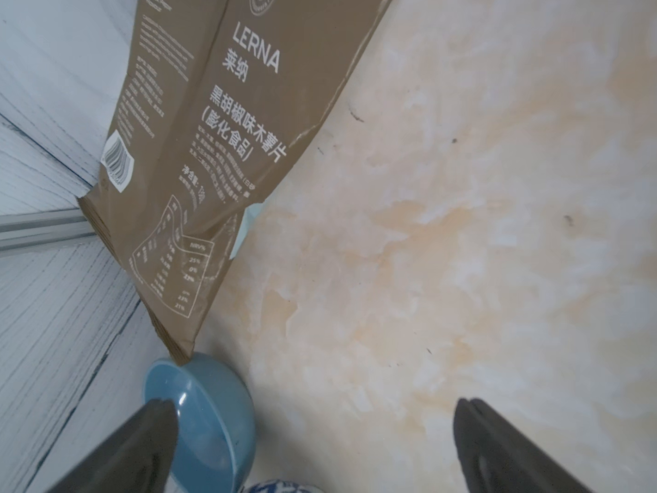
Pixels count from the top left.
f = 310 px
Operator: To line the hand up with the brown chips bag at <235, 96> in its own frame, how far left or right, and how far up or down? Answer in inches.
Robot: left by 1.6, up by 2.8
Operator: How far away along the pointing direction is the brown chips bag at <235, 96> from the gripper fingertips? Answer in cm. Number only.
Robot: 13.7
